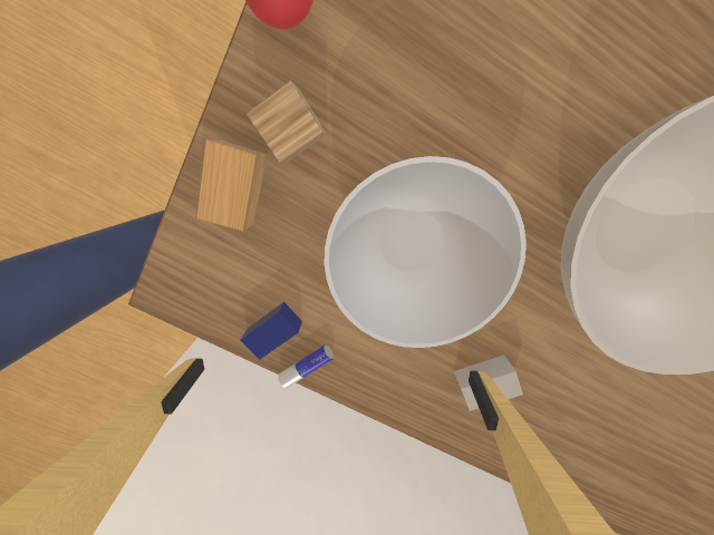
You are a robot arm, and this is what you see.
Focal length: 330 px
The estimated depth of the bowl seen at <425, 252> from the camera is 248 millimeters.
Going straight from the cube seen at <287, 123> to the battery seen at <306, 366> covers 186 millimeters.
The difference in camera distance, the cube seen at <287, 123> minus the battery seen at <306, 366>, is -80 millimeters.
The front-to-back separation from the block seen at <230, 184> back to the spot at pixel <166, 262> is 47 millimeters.
